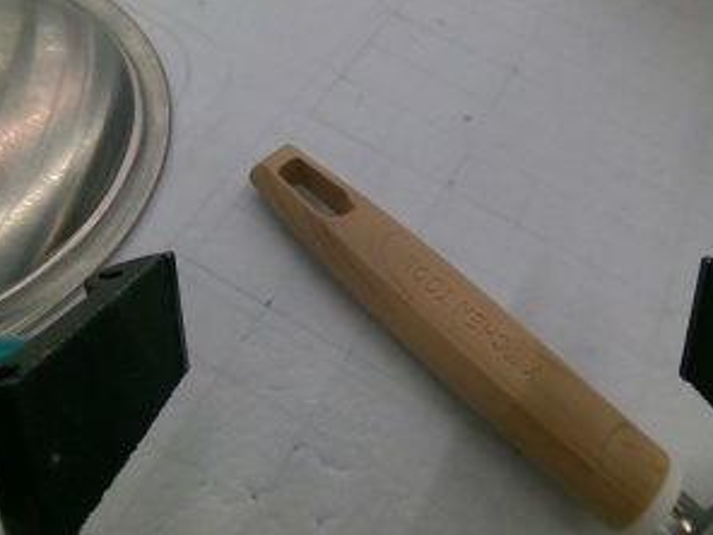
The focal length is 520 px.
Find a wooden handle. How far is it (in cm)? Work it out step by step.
Pixel: (562, 425)
Opposite edges: (263, 162), (651, 502)
Apparent span = sqrt((651 - 263)**2 + (502 - 162)**2) = 516 px
Real span ~ 11.5 cm
Depth = focal length * real span / apparent span = 520 * 11.5 / 516 = 11.6 cm
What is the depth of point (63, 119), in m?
0.14
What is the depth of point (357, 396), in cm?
12.1
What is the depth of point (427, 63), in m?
0.19
